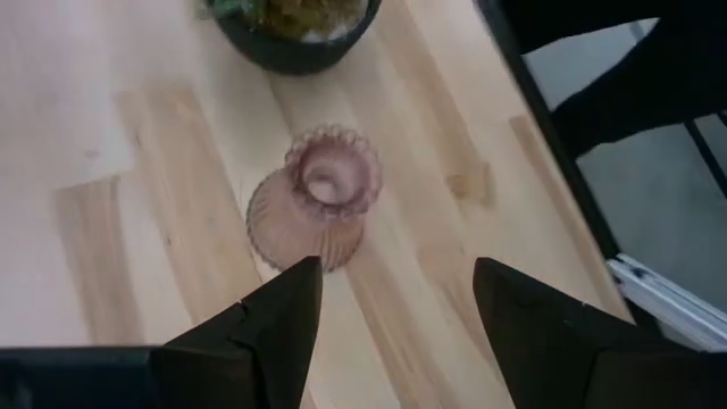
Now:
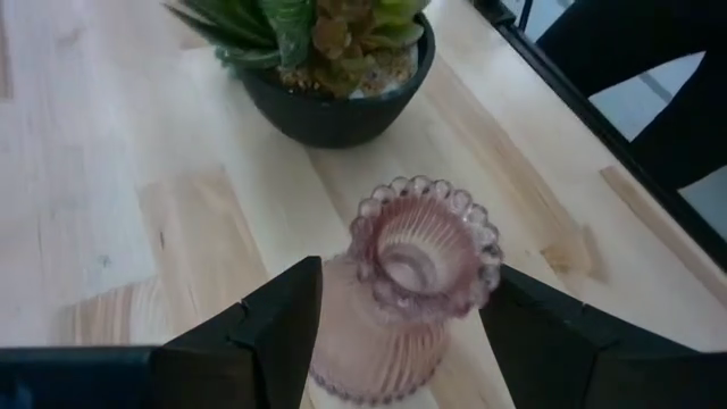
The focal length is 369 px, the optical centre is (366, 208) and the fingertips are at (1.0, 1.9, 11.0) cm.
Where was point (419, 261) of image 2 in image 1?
[336, 180]
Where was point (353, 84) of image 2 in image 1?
[305, 26]
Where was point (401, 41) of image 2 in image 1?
out of view
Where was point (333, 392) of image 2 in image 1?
[274, 266]
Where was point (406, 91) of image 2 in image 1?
[351, 37]
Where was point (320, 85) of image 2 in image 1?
[277, 27]
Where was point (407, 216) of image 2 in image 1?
[327, 151]
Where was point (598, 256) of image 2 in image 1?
[490, 188]
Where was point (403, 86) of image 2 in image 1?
[350, 32]
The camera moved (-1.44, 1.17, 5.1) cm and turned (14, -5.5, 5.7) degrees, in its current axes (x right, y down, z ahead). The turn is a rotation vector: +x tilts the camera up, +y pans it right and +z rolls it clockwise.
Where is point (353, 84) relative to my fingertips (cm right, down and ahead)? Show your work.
Match in image 1: (305, 26)
Lens distortion: small
Without the rotation = (305, 26) rotated by (-14, 5.5, -5.7) degrees = (333, 134)
Parallax in y = 134 - 84 = 50 px
Pixels from centre = 134 - 208 = -74 px
Depth = (focal length · move down - pixels from centre · move ahead) / parallax = (369 · 1.17 - (-74) · 5.1) / 50 = (431.73 - (-377.4)) / 50 = 809.13 / 50 = 16.2 cm
Right of the camera = (x - centre x) · depth / focal length = (353 - 366) · 16.2 / 369 = -0.6 cm
Down from the camera = (y - centre y) · depth / focal length = (84 - 208) · 16.2 / 369 = -5.4 cm
From the fingertips = (right, down, depth) - fingertips = (-0.6, -5.4, 16.2) - (1.0, 1.9, 11.0) = (-1.6, -7.3, 5.2) cm
Would the fingertips close on that exact spot? no
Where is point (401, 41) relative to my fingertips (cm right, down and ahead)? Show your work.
Match in image 1: out of view, so can't triangulate
Depth ≈ 17.5 cm
Right of the camera = (x - centre x) · depth / focal length = (401 - 366) · 17.5 / 369 = 1.7 cm
Down from the camera = (y - centre y) · depth / focal length = (41 - 208) · 17.5 / 369 = -7.9 cm
From the fingertips = (right, down, depth) - fingertips = (1.7, -7.9, 17.5) - (1.0, 1.9, 11.0) = (0.7, -9.8, 6.5) cm
Would the fingertips close on that exact spot? no
